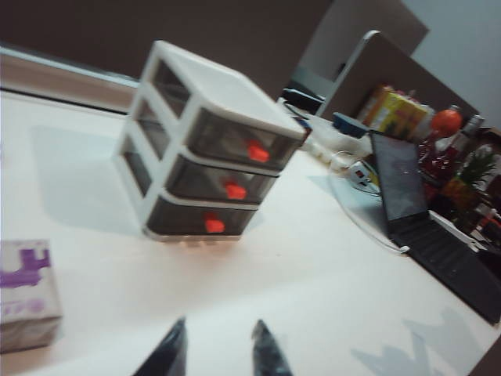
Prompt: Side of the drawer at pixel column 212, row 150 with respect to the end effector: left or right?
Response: left

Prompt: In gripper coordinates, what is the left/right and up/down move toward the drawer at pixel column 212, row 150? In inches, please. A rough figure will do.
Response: left 1 inch, down 2 inches

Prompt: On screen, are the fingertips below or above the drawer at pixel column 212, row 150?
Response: below

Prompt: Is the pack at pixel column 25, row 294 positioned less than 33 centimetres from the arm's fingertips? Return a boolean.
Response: true

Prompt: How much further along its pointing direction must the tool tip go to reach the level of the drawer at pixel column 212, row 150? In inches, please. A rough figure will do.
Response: roughly 10 inches

